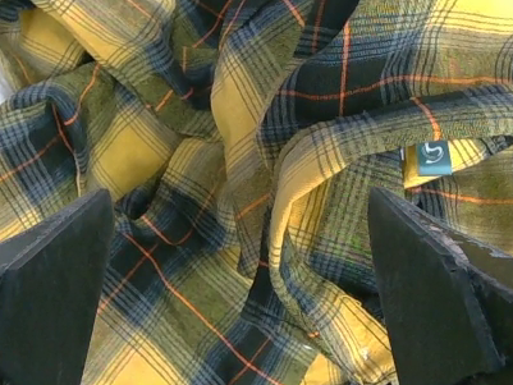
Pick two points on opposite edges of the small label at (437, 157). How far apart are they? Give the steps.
Actual span ≈ 1.4 cm
Opposite edges: (418, 159), (450, 157)
Span in pixels = sqrt((450 - 418)^2 + (159 - 157)^2) = 32 px
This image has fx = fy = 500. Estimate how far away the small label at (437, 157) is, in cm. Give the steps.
Depth = focal length * actual span / span in pixels = 500 * 1.4 / 32 = 21.9 cm
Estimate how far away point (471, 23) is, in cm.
21.8
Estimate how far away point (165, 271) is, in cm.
33.1
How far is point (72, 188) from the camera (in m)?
0.298
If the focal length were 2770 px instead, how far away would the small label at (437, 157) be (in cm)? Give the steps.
Depth = focal length * actual span / span in pixels = 2770 * 1.4 / 32 = 121.2 cm
